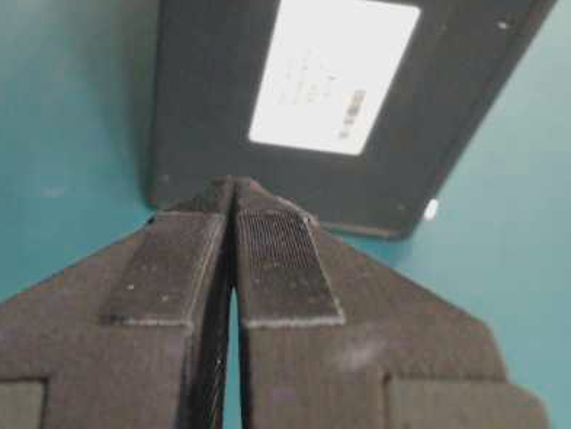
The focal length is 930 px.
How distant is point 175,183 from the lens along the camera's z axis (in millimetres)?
379

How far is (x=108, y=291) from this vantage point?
10.1 centimetres

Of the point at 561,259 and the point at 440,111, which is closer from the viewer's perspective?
the point at 440,111

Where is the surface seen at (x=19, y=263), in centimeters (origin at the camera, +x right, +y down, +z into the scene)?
(-11.2, 2.1, 38.8)

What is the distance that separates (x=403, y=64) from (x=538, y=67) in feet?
0.669

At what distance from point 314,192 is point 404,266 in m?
0.061

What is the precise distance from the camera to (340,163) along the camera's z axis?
1.175 feet

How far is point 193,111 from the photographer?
1.087 ft

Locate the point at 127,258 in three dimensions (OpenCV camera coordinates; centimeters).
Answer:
(-1.9, 0.5, 11.2)

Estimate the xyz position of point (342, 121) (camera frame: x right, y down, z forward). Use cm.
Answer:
(2.0, -3.3, 33.2)

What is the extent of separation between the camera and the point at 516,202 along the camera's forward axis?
439 mm

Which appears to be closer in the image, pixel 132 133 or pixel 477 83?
pixel 477 83

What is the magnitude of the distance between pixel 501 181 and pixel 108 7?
21.2cm

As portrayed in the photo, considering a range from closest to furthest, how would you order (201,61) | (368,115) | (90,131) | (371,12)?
(371,12), (201,61), (368,115), (90,131)

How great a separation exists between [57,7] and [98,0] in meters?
0.021

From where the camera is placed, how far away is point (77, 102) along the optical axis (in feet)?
1.412

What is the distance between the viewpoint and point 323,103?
32.3cm

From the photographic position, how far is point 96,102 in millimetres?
432

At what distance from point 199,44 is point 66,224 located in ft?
0.446

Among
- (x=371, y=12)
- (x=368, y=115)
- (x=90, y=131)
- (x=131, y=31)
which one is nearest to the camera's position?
(x=371, y=12)

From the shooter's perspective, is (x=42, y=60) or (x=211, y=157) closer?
(x=211, y=157)

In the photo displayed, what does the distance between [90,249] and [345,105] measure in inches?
5.44

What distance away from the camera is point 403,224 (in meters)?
0.398
